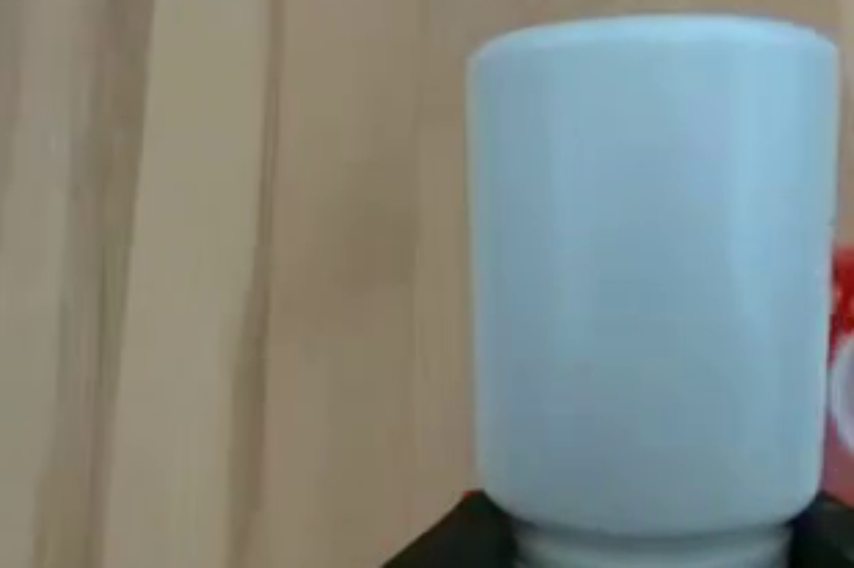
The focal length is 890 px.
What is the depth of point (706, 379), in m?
0.087
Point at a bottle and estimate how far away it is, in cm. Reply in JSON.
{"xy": [651, 122], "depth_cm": 8.2}
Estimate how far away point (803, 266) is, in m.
0.090
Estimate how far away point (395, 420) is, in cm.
26.9
